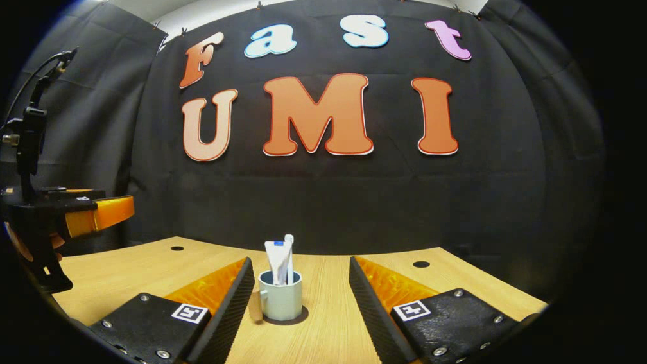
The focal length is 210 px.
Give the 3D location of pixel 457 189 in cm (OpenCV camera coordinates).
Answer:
(46.2, 3.6, 59.8)

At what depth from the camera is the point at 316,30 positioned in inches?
24.25

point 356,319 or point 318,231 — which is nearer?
point 356,319

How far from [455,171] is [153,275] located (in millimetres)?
993

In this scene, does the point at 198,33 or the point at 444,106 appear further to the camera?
the point at 198,33

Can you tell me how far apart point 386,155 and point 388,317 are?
1.939 ft

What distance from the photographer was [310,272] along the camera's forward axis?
1.825 feet

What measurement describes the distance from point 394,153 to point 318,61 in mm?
452

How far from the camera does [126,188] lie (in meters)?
0.618

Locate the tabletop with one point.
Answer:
(328, 345)

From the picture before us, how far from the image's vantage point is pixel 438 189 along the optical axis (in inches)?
23.93

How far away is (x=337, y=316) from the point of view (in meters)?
0.327

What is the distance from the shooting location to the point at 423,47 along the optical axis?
22.27 inches

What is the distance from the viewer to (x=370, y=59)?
1.955 ft

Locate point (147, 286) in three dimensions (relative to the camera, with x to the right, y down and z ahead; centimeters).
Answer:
(-41.8, 31.1, 30.0)

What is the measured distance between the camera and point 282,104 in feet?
2.108

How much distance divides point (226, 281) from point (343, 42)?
0.848 meters

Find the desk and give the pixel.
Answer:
(463, 284)
